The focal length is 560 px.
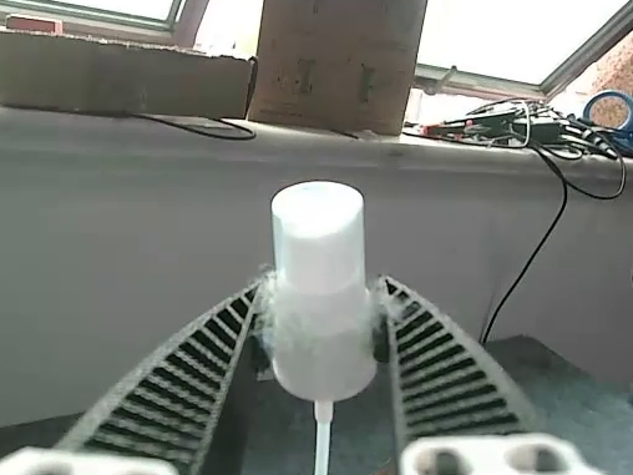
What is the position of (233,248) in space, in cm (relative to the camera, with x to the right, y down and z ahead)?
(-7.8, 1.1, 52.5)

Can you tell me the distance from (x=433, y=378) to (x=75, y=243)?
1.360 ft

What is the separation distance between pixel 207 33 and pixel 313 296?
2.894 ft

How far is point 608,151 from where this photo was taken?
0.773 m

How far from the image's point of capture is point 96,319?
47.7 centimetres

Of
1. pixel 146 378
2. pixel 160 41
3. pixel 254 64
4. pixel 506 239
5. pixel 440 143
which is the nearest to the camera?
pixel 146 378

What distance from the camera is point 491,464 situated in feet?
0.253

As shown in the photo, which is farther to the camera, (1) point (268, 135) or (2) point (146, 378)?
(1) point (268, 135)

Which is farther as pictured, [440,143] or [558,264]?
[558,264]

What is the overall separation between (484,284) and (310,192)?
0.636 meters

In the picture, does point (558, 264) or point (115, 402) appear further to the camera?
point (558, 264)

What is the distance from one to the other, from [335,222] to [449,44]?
1159mm

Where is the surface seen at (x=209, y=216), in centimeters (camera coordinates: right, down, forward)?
(-9.6, -1.9, 50.5)

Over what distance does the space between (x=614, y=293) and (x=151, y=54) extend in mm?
764

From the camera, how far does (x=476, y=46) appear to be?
1200 millimetres

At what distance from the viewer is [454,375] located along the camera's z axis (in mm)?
98

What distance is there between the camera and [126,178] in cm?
45.8

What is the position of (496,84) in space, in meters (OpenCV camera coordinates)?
(0.414, -0.353, 1.299)

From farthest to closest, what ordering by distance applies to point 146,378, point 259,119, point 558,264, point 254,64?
point 558,264 > point 259,119 > point 254,64 > point 146,378

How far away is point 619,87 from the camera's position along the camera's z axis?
4.348ft

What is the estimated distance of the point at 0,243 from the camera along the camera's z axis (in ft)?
1.389

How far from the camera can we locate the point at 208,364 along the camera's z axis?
0.106 metres

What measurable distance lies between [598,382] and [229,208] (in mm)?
506
